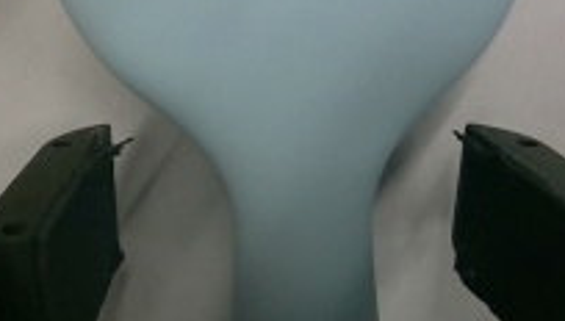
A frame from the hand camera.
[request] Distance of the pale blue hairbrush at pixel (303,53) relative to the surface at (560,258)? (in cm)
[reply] 3.9 centimetres
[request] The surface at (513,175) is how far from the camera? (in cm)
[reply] 8.2 centimetres
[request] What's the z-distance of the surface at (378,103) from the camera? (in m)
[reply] 0.075 metres
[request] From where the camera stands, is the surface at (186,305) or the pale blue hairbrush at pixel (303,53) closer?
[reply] the pale blue hairbrush at pixel (303,53)
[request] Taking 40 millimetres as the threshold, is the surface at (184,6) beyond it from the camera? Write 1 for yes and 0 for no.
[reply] 1
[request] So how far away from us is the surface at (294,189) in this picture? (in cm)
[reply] 7.6 centimetres
